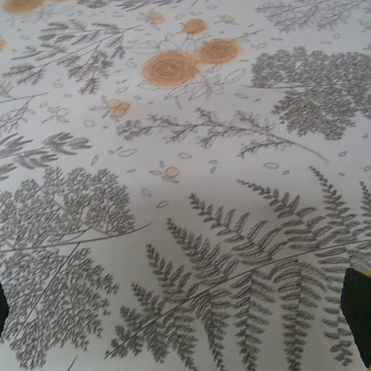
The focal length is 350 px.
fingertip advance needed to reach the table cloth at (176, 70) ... 0.194m.
